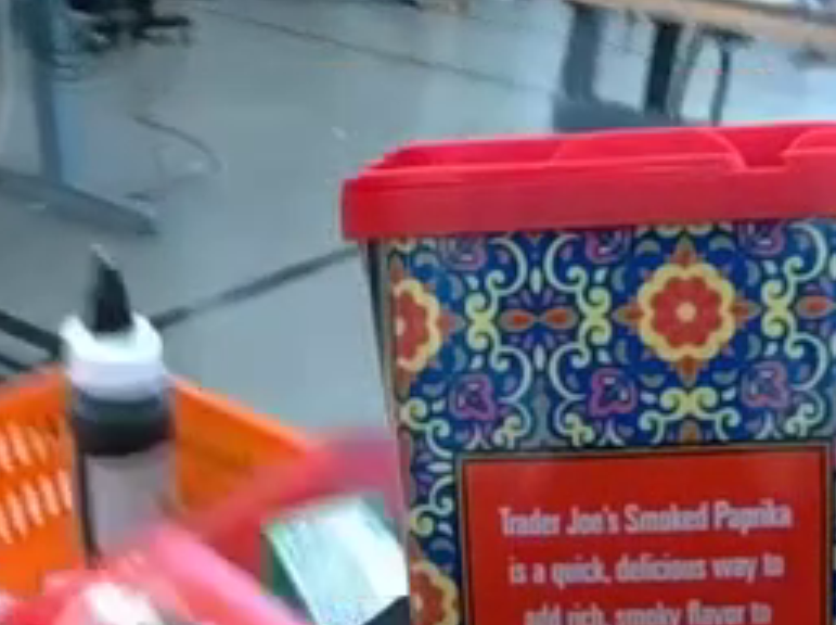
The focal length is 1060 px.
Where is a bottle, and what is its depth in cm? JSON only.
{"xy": [118, 415], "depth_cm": 32.3}
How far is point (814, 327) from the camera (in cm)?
8.1
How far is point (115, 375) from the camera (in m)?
0.318
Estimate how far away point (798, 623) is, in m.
0.085
